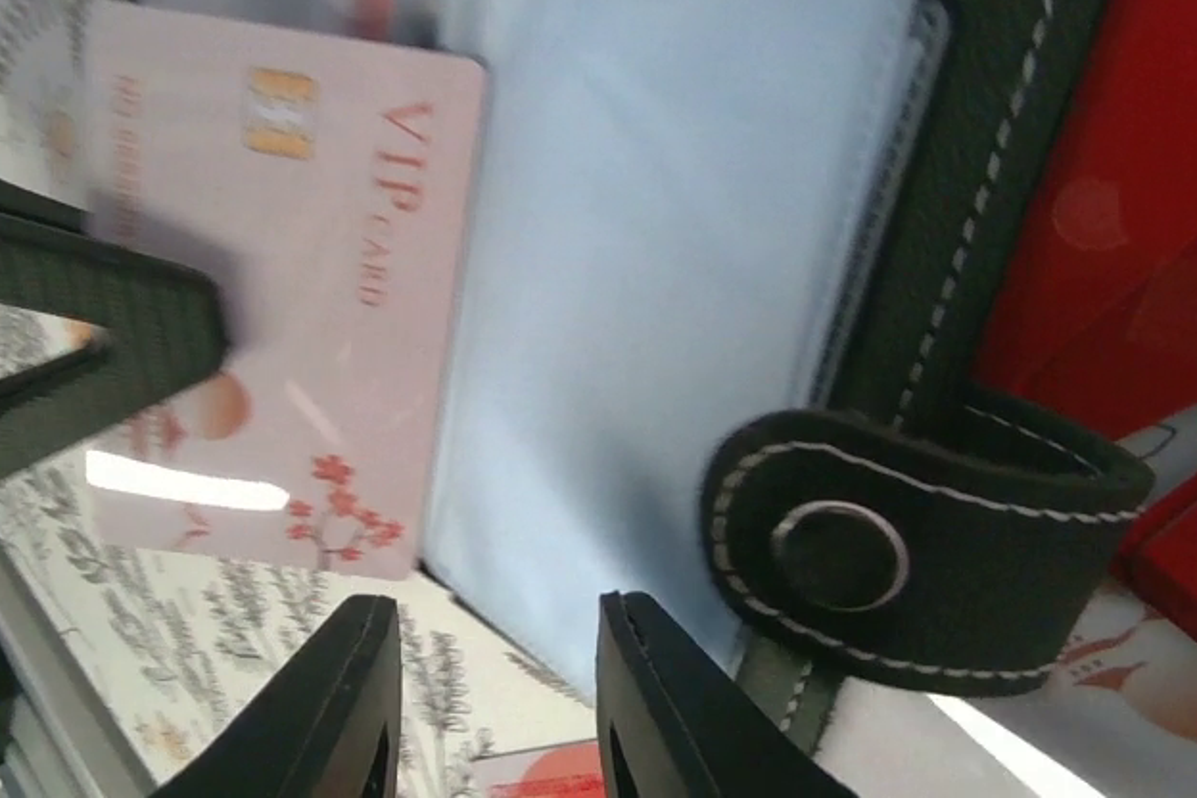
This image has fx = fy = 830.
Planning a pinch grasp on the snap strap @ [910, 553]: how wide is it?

3.2 centimetres or so.

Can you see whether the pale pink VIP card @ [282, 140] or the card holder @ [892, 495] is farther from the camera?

That's the pale pink VIP card.

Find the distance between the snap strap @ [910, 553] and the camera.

Roughly 6.3 centimetres.

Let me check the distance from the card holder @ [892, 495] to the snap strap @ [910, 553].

My estimate is 0.5 centimetres.

